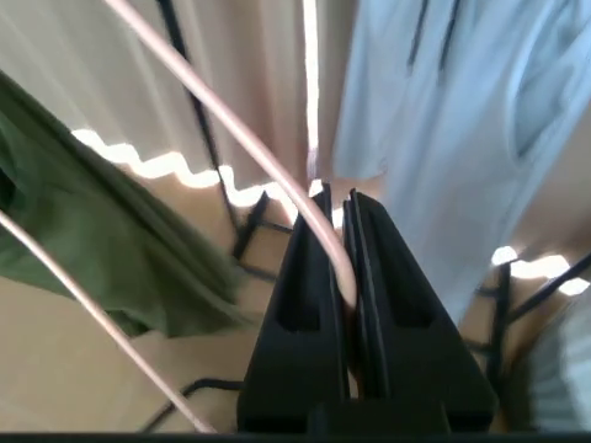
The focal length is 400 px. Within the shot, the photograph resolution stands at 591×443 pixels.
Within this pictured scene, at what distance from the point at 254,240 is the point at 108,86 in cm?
54.7

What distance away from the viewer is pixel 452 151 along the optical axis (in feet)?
1.26

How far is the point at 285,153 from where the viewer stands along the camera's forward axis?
1.05 meters

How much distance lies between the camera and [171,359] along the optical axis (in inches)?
40.14

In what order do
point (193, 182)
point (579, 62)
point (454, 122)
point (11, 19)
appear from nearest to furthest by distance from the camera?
point (579, 62)
point (454, 122)
point (11, 19)
point (193, 182)

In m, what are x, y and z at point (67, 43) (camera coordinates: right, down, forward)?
(-0.495, -0.386, 0.880)

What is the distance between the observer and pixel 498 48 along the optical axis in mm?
306

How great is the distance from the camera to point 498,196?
0.35 m

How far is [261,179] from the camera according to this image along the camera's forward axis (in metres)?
1.21

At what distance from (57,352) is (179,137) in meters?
0.67

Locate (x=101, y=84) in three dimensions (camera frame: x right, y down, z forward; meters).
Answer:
(-0.475, -0.337, 0.994)

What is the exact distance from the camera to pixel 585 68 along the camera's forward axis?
0.793ft

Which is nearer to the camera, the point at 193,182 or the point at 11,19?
the point at 11,19

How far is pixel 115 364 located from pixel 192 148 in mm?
622

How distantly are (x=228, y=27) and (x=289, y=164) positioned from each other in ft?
1.32

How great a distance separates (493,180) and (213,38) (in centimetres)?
65.1

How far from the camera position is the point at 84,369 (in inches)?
41.97

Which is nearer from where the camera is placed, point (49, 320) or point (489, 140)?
point (489, 140)

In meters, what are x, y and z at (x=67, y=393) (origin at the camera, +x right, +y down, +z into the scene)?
(-0.587, 0.442, 1.043)

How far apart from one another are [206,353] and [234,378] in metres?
0.10

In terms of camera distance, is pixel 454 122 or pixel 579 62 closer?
pixel 579 62

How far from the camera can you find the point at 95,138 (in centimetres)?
124.8

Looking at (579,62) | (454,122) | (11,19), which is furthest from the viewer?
(11,19)
